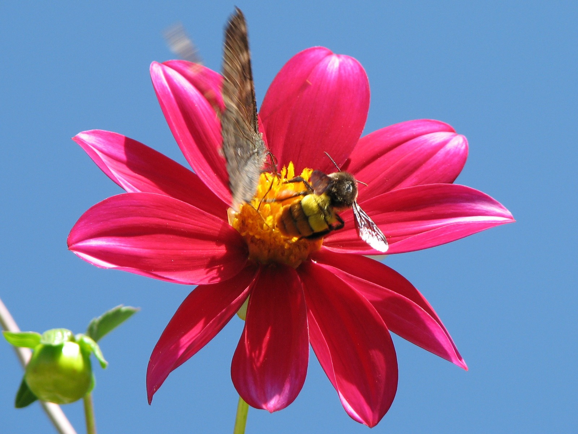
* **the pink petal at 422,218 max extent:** 3.8 cm.
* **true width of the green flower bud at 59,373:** 1.2 cm.
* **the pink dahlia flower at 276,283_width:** 9.0 cm.
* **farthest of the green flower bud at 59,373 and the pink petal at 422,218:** The pink petal.
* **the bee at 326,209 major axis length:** 2.4 cm.
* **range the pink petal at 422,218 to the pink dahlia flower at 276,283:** 3.5 cm.
